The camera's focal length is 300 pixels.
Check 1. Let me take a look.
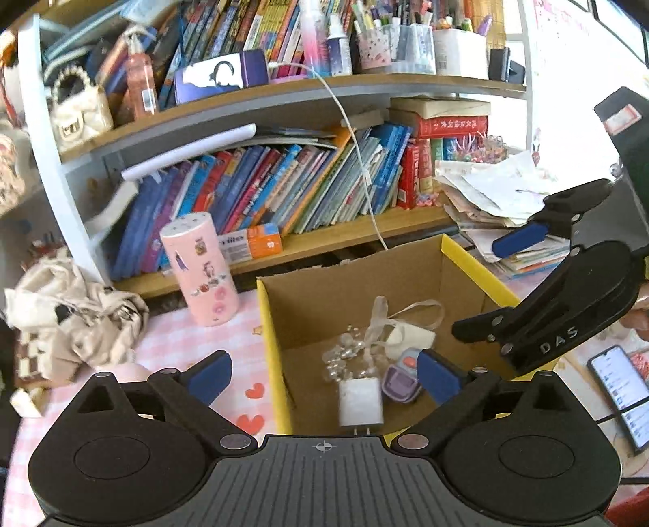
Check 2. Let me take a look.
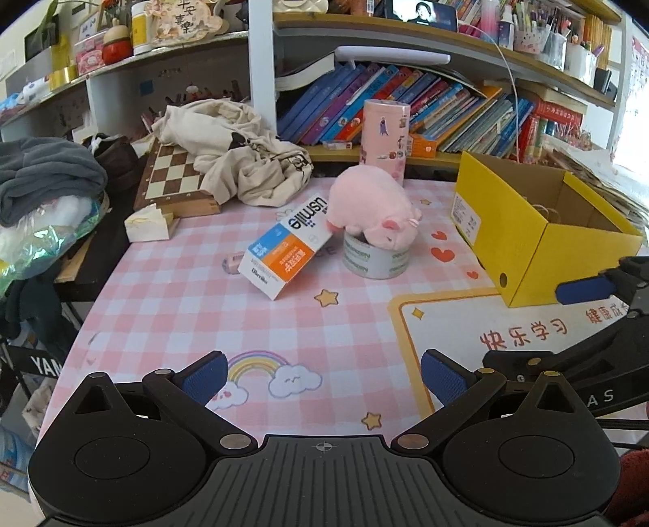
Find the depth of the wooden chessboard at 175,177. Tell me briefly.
Looks like 0.433 m.

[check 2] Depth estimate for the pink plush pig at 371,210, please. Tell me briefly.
The camera is 0.295 m from the pink plush pig at 371,210.

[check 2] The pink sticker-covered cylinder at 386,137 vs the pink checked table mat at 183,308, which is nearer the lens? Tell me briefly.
I'd say the pink checked table mat.

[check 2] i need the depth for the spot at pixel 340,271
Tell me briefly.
About 0.359 m from the camera.

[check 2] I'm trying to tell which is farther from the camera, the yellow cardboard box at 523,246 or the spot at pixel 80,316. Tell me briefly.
It's the spot at pixel 80,316.

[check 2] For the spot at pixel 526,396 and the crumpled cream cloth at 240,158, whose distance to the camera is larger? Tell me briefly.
The crumpled cream cloth at 240,158, it's more distant.

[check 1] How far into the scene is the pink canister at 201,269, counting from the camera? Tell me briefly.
Maybe 0.402 m.

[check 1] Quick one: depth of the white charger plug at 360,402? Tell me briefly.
The white charger plug at 360,402 sits about 0.283 m away.

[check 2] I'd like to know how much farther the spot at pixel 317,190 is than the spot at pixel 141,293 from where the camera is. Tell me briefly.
The spot at pixel 317,190 is farther by 0.205 m.

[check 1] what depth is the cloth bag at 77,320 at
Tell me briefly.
Looks like 0.369 m.

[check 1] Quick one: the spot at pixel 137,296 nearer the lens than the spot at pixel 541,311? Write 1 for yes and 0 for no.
0

